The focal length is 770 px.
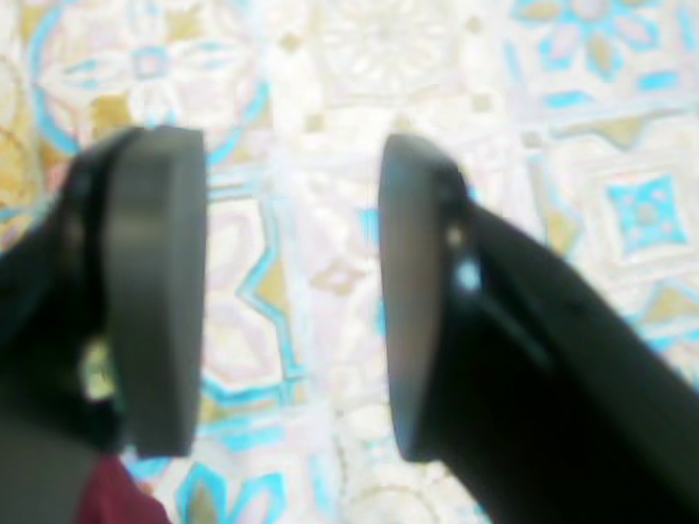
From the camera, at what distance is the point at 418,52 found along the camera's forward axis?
291 mm

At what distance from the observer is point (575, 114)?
30.0 cm

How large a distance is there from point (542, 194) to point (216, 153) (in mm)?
121

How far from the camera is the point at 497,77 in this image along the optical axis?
0.296 m

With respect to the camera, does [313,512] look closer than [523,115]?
Yes

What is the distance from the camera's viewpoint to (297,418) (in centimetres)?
25.7

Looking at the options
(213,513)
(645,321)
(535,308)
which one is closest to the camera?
(535,308)

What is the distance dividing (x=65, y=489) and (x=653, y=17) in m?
0.300

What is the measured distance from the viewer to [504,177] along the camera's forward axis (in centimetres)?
28.9

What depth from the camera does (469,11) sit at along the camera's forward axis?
0.299 metres

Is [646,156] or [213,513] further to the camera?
[646,156]

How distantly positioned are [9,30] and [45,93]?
0.027 m

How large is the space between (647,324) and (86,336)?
0.798 ft

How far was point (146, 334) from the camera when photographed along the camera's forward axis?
0.090 m

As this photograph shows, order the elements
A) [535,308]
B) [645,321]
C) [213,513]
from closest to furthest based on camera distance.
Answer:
1. [535,308]
2. [213,513]
3. [645,321]

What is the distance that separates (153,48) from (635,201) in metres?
0.188

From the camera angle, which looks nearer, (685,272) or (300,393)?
(300,393)

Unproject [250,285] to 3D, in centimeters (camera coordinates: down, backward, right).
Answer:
(0.8, -26.2, -3.5)

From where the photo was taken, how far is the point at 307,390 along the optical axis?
259mm

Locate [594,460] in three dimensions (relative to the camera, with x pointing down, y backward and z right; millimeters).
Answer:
(17, -67, 20)

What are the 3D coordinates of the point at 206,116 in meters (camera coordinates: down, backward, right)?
(-0.052, -0.270, -0.052)

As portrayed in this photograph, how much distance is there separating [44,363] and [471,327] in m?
0.047

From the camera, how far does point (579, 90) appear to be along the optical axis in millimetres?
302
